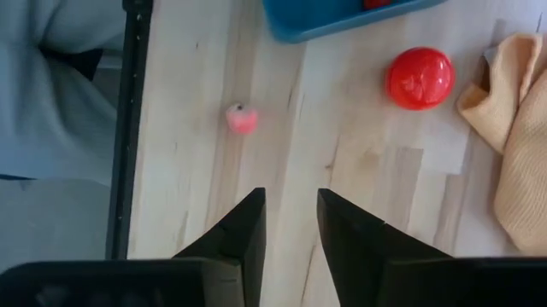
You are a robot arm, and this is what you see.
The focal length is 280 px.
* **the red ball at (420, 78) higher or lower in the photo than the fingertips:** Higher.
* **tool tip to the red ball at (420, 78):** 184 mm.
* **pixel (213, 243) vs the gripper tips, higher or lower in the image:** Lower.
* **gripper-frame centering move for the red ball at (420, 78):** 113 mm to the right; 33 mm up.
